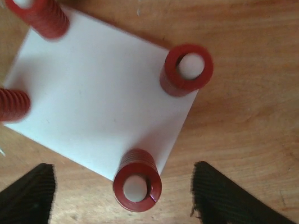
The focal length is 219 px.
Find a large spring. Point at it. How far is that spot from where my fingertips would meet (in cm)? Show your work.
Where the fingertips would meet: at (124, 173), depth: about 9.6 cm
Large spring: at (137, 184), depth: about 12.6 cm
Ahead = object depth - fingertip depth = 12.6 - 9.6 = 3.0 cm
Right of the fingertips: about 0.8 cm
Down from the fingertips: about 1.7 cm
Distance = sqrt(ahead^2 + right^2 + down^2) = sqrt(3.0^2 + 0.8^2 + 1.7^2) = 3.5 cm
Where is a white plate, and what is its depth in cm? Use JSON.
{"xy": [95, 104], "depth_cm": 18.9}
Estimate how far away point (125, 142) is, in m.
0.184
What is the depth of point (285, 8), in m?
0.196
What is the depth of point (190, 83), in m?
0.133
